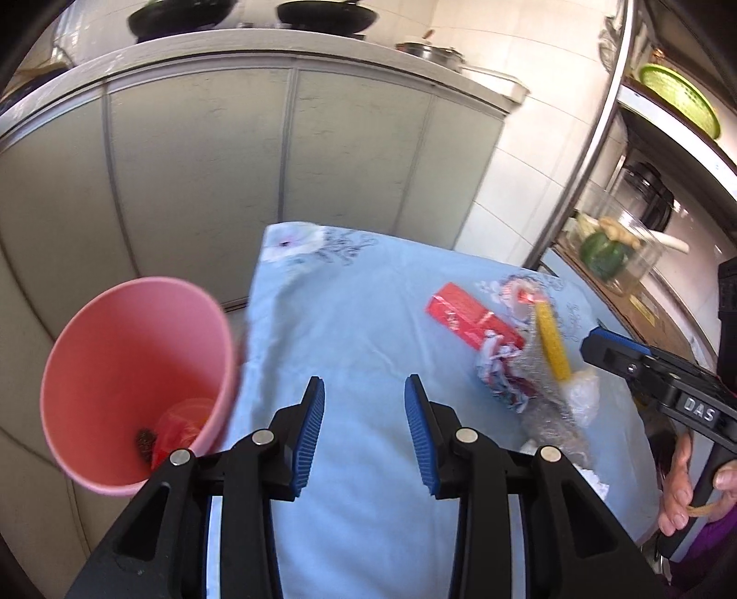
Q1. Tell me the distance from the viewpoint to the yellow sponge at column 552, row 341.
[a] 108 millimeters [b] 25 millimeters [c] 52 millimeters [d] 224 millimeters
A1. [d]

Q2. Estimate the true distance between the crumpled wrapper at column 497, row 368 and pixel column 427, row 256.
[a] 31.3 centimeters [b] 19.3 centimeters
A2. [b]

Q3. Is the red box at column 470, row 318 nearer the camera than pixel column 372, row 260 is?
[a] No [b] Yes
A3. [b]

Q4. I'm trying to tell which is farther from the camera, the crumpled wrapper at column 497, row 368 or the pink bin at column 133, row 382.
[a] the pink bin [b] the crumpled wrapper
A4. [a]

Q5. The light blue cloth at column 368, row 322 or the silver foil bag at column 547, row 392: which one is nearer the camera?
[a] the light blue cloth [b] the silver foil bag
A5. [b]

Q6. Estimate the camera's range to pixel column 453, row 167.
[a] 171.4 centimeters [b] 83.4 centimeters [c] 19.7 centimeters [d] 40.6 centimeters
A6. [b]

